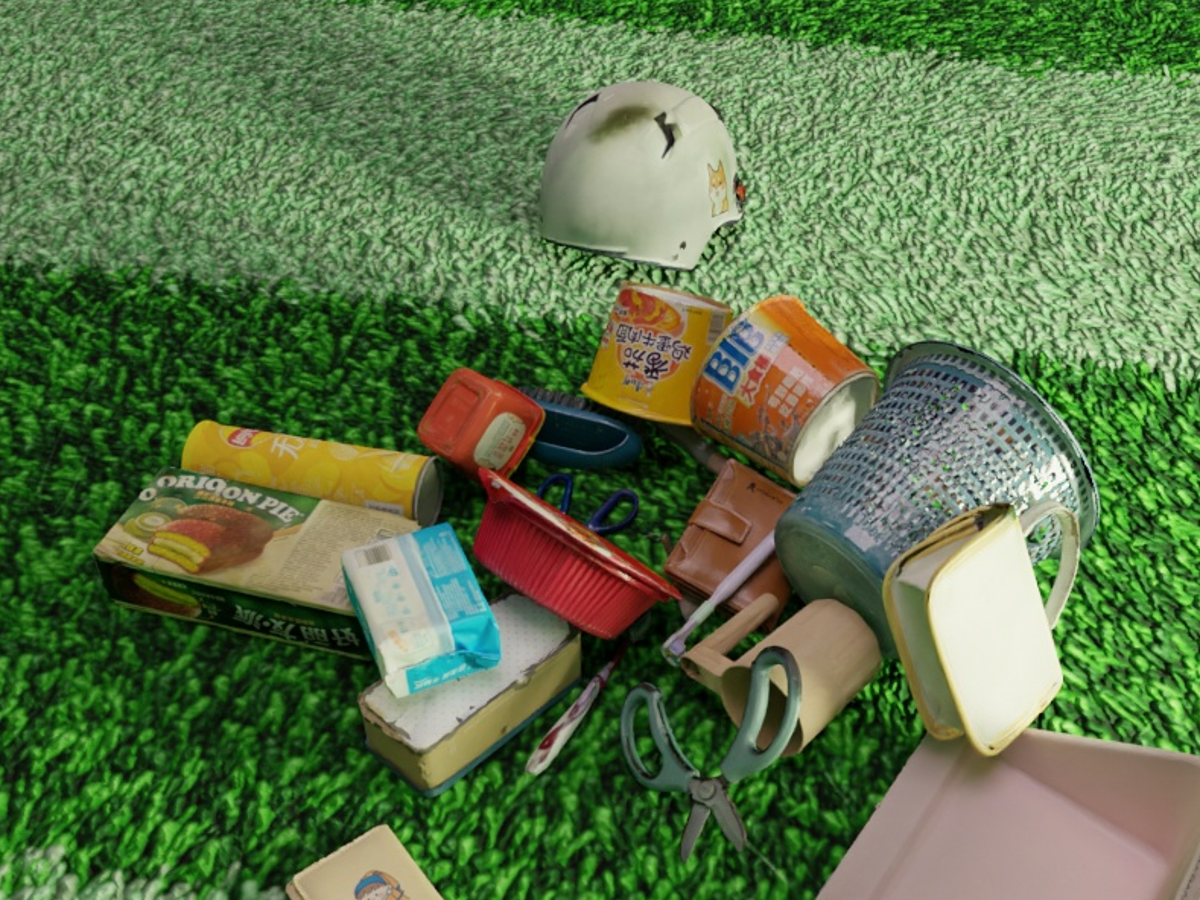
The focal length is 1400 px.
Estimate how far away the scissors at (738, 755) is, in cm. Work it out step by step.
Edges: (782, 647), (683, 861)
Real size parallel to the image plane: about 17.2 cm
Size in pixels = sqrt((782 - 683)^2 + (861 - 647)^2) = 236 px
Depth = focal length * real size / size in pixels = 1400 * 17.2 / 236 = 102.0 cm
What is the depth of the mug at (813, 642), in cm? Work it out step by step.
Edges: (731, 721), (852, 609)
Real size parallel to the image plane: about 12.9 cm
Size in pixels = sqrt((852 - 731)^2 + (721 - 609)^2) = 165 px
Depth = focal length * real size / size in pixels = 1400 * 12.9 / 165 = 109.5 cm
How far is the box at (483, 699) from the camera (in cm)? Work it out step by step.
Edges: (381, 757), (560, 619)
Real size parallel to the image plane: about 17.4 cm
Size in pixels = sqrt((560 - 381)^2 + (757 - 619)^2) = 226 px
Depth = focal length * real size / size in pixels = 1400 * 17.4 / 226 = 107.8 cm
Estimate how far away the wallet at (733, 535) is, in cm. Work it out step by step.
Edges: (727, 458), (727, 612)
Real size parallel to the image plane: about 13.2 cm
Size in pixels = 612 - 458 = 154 px
Depth = focal length * real size / size in pixels = 1400 * 13.2 / 154 = 120.0 cm
